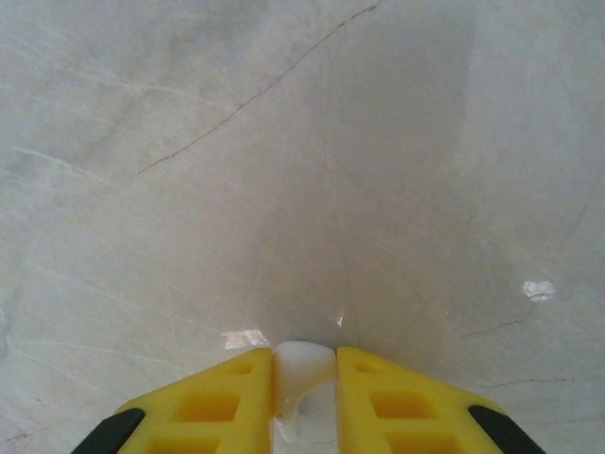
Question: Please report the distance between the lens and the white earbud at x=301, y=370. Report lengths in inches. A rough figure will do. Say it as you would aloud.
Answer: four inches

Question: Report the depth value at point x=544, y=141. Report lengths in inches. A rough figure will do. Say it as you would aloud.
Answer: three inches

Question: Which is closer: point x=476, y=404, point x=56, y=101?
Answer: point x=476, y=404

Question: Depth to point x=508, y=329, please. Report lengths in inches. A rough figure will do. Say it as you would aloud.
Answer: three inches

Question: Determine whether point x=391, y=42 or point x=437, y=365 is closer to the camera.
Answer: point x=391, y=42

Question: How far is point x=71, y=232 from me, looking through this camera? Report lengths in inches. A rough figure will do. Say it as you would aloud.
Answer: four inches

